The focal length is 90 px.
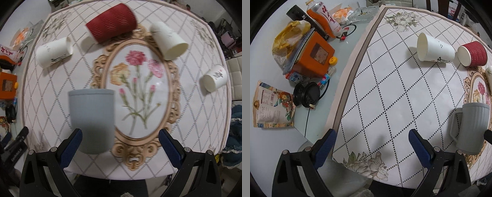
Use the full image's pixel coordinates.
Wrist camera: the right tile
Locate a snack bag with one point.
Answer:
(272,109)

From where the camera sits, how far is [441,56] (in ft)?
0.478

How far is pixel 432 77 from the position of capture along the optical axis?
0.606 feet

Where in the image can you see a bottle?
[324,18]

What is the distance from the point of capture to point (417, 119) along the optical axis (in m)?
0.181

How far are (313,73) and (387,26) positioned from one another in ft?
0.983

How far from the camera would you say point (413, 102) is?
18.9cm

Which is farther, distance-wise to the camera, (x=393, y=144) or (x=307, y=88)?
(x=307, y=88)

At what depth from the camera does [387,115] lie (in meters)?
0.199

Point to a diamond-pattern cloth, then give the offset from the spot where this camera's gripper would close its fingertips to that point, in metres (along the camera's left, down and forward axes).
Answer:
(393,94), offset (-0.050, -0.054, 0.073)

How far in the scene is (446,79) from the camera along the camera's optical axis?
0.173m

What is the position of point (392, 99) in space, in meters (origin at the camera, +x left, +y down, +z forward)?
(-0.047, -0.006, 0.202)

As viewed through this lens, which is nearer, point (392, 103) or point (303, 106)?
point (392, 103)

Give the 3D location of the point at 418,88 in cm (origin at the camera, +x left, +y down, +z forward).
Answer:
(-10.7, -3.2, 19.0)

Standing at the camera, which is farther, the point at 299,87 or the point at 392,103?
the point at 299,87

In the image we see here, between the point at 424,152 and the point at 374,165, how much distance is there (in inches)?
6.37

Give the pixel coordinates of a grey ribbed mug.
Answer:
(471,127)

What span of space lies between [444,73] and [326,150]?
0.925ft

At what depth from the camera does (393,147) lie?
0.601 ft

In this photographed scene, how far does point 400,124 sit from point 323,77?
0.850ft

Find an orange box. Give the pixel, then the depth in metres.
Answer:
(313, 57), 0.207 metres

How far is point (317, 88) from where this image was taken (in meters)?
0.263
